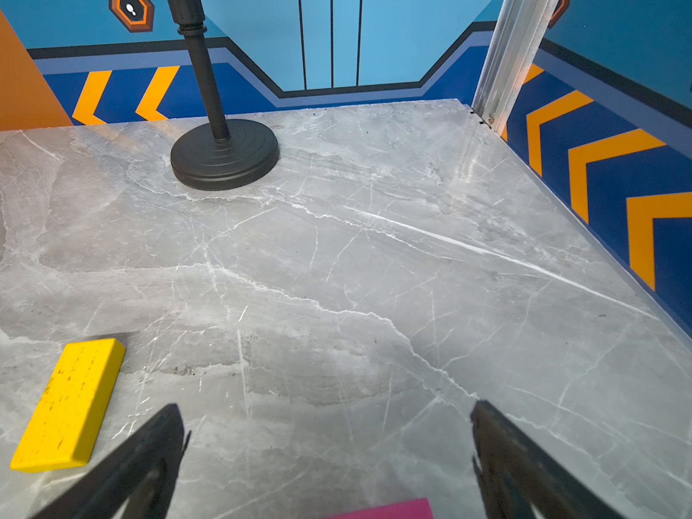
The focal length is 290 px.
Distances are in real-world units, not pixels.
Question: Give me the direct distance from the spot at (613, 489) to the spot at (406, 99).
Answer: Around 43.3 cm

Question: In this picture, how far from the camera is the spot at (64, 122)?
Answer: Around 37.0 cm

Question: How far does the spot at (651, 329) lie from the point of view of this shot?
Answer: Around 20.6 cm

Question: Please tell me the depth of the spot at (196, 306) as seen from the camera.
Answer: Around 20.2 cm

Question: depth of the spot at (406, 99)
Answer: Around 43.4 cm

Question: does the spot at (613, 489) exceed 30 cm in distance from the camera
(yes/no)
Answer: No

